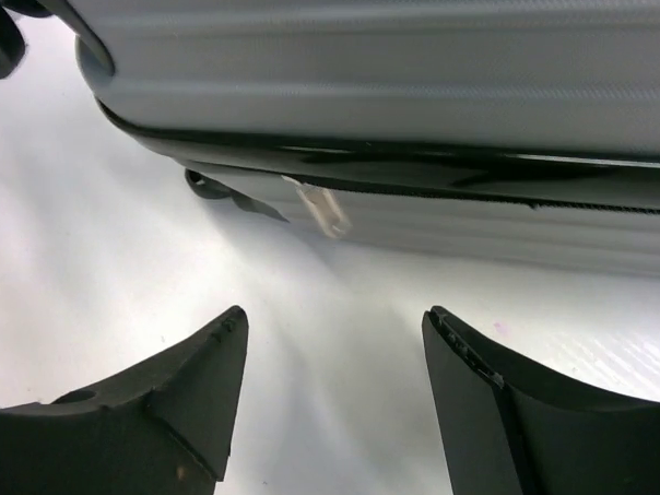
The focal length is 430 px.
How far off is the spot at pixel (212,322) from whoever took this picture?

Approx. 12.9 cm

Which object, the spot at pixel (533,493) or the spot at pixel (240,417), has more distance to the camera?

The spot at pixel (240,417)

Is the spot at pixel (613,319) further away from the camera than the spot at pixel (200,274)? Write 1 for yes and 0 for no.

0

Who's farther from the camera here, the spot at pixel (543,426) or the spot at pixel (319,419)?

The spot at pixel (319,419)

What's the 3D distance the spot at pixel (200,274) to the spot at pixel (212,322)?

Approx. 14.0 cm

